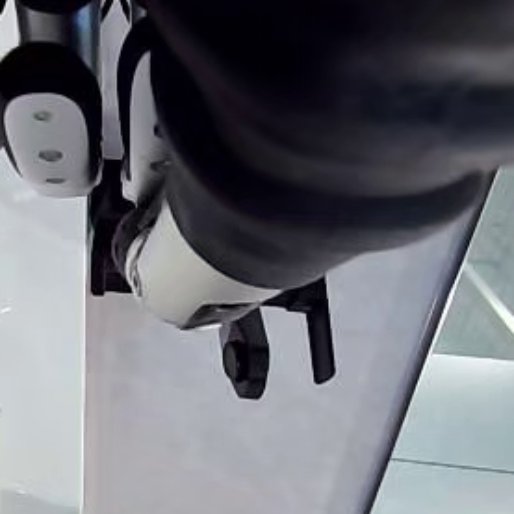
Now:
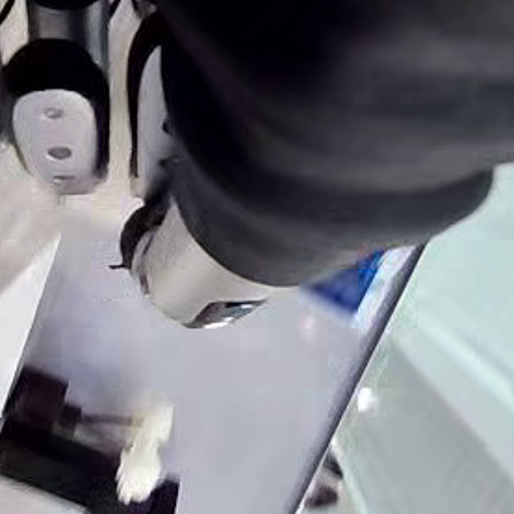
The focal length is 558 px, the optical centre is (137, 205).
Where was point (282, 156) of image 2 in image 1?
on the gripper
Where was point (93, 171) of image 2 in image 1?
on the gripper
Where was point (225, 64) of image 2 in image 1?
on the gripper
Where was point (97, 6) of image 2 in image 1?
on the gripper
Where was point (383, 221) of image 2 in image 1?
on the gripper
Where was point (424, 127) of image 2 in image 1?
on the gripper
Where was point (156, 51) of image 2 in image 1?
on the gripper
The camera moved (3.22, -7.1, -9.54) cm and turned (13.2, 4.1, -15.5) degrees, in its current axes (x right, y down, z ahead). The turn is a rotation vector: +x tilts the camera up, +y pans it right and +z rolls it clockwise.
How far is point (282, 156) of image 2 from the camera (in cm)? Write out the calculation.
In image 1: it moves with the camera, so can't triangulate
Depth ≈ 6.4 cm
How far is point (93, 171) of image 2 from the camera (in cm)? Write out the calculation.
In image 1: it moves with the camera, so can't triangulate
Depth ≈ 12.4 cm
